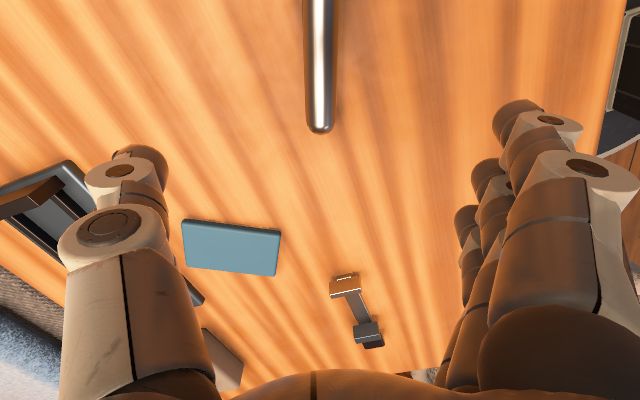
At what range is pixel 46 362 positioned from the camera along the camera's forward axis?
26.57 inches

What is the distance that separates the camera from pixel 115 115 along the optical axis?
288 millimetres

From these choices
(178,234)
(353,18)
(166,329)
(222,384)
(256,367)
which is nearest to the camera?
(166,329)

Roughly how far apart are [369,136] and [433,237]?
16.7 cm

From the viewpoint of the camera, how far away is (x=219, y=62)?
26.0 centimetres

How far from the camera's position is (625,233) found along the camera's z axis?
4.675ft

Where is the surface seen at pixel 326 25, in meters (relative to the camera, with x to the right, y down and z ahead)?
(0.005, -0.128, 0.220)

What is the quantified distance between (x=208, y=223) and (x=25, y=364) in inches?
26.21

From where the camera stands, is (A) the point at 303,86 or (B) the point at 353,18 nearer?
(B) the point at 353,18

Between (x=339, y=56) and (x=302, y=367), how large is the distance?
0.564 meters

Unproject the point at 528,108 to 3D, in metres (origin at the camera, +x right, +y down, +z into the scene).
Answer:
(0.088, -0.039, 0.127)

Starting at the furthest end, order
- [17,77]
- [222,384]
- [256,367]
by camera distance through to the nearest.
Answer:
1. [256,367]
2. [222,384]
3. [17,77]

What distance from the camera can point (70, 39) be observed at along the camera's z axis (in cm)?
25.0

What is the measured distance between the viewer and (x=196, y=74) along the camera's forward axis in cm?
26.6

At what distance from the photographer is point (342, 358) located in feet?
1.861

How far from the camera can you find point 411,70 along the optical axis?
263 mm

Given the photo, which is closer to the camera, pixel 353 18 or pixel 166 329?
pixel 166 329

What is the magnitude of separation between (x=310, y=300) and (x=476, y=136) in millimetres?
321

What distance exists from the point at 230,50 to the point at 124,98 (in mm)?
113

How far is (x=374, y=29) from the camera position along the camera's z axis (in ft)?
0.803

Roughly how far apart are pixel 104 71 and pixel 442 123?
0.313 metres

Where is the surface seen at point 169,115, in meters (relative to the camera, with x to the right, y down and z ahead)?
(-0.145, -0.081, 0.288)

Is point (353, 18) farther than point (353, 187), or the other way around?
point (353, 187)
